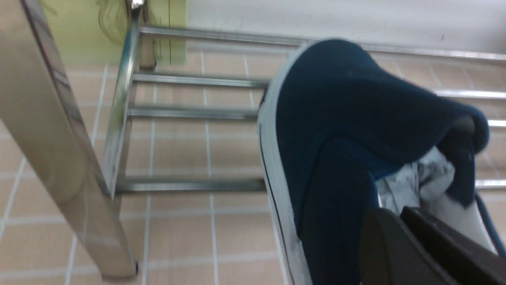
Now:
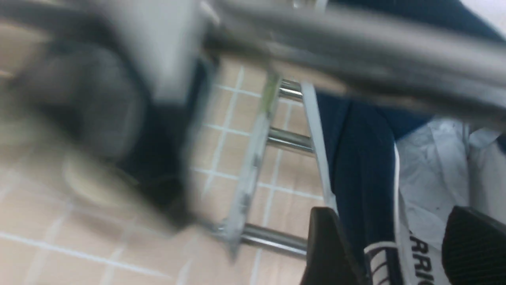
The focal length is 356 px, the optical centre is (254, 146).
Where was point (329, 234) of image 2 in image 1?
on the gripper
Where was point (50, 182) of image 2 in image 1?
out of view
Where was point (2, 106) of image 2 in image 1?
out of view
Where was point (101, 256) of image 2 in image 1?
out of view
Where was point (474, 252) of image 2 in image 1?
on the gripper
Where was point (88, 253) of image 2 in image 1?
out of view
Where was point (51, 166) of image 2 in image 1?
out of view
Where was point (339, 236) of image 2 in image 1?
on the gripper
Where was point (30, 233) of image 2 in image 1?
out of view
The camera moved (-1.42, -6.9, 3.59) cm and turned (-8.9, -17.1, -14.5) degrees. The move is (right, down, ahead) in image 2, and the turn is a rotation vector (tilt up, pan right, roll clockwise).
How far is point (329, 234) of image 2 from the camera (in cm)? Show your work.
Match in image 1: it moves with the camera, so can't triangulate
Depth ≈ 9.8 cm
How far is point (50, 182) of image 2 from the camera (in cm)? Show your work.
Match in image 1: out of view, so can't triangulate
Depth ≈ 26.4 cm
